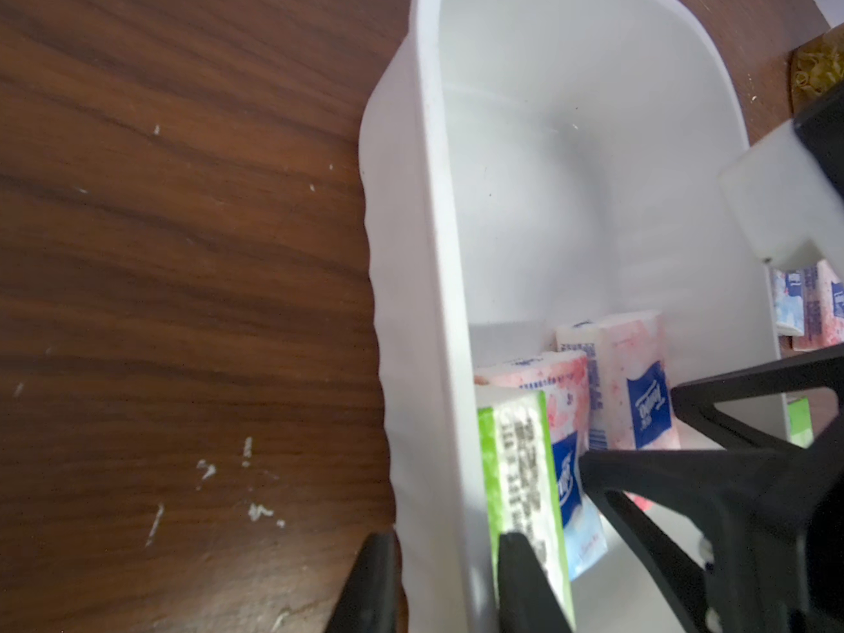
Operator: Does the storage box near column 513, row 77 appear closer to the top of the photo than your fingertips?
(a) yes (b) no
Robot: (a) yes
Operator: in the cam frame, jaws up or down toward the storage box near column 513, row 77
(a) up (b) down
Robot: (a) up
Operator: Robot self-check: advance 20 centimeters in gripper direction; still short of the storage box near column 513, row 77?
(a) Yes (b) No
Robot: (b) No
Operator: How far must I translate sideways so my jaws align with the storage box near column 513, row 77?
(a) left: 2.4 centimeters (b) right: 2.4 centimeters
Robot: (b) right: 2.4 centimeters
